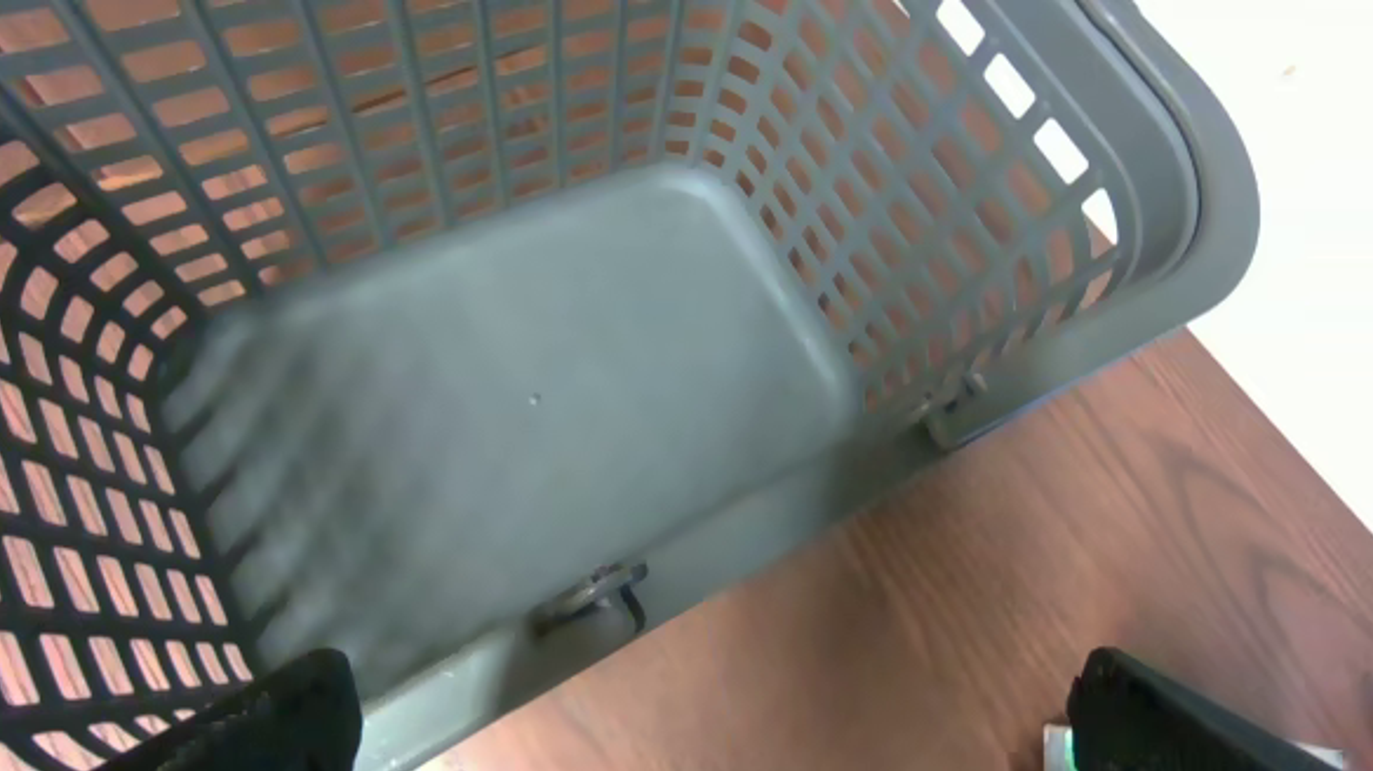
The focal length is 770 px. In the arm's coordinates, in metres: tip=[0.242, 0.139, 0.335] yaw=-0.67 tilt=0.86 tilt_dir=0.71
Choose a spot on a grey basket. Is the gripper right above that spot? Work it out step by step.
Grey basket: at (1127, 215)
Spot straight below the gripper: (564, 723)
Gap right in the image ≈ 0.175 m
Gap up in the image ≈ 0.170 m
Image right, in the arm's axes = (cos(yaw), sin(yaw)) = (cos(-0.67), sin(-0.67)) = (0.784, -0.621)
Image up, in the arm's axes = (-sin(yaw), cos(yaw)) = (0.621, 0.784)
Move = gap right × image right + gap up × image up = 0.175 × (0.784, -0.621) + 0.170 × (0.621, 0.784) = (0.243, 0.025) m
New position = tip + move = (0.242, 0.139) + (0.243, 0.025) = (0.485, 0.164) m
Length of the move = √(0.243² + 0.025²) = 0.244 m
Lined up (within 0.02 m)? 0.244 ≥ 0.02, so no
